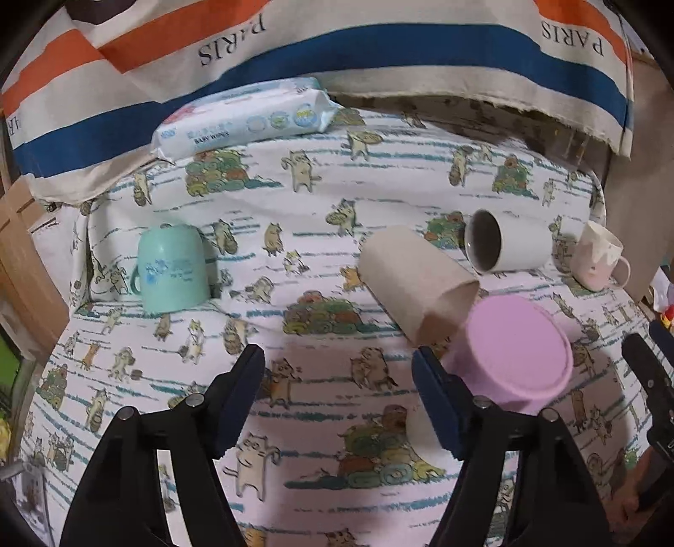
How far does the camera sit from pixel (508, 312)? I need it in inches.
4.2 in.
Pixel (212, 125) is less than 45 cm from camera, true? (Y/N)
Y
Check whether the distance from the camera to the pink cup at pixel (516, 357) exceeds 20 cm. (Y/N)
N
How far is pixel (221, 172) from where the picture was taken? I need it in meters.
Around 0.248 m.
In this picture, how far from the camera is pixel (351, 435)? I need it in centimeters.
16.1 cm, roughly.
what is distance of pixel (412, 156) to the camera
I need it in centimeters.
Around 26.4 cm.
